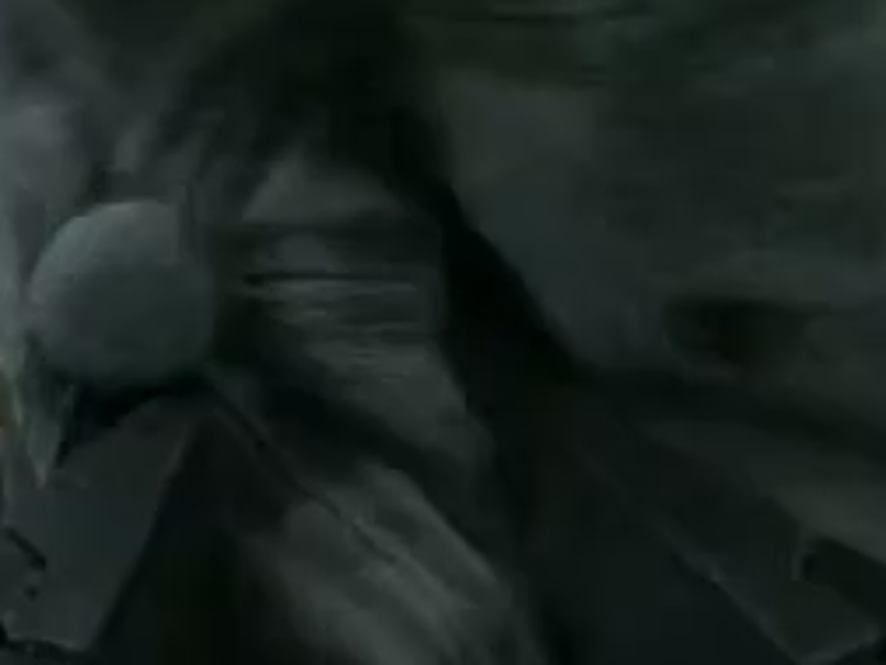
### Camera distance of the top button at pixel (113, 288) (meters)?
Looks like 0.094 meters.

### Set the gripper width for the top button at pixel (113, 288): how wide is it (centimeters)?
Looks like 1.6 centimeters.

